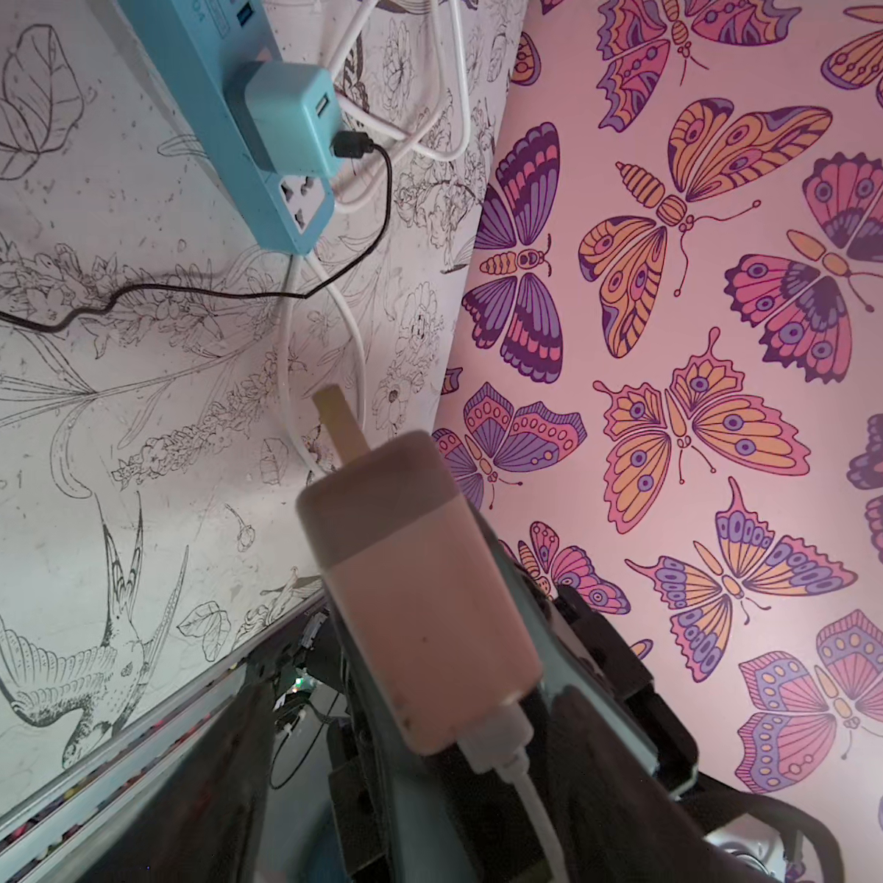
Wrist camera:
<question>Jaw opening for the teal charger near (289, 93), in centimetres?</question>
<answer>approx. 5.0 cm</answer>
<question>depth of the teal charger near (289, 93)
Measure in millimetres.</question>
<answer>approx. 217 mm</answer>
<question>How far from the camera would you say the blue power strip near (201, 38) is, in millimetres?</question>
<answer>approx. 212 mm</answer>
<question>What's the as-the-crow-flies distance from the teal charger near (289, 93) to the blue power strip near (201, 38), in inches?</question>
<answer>approx. 1.6 in</answer>
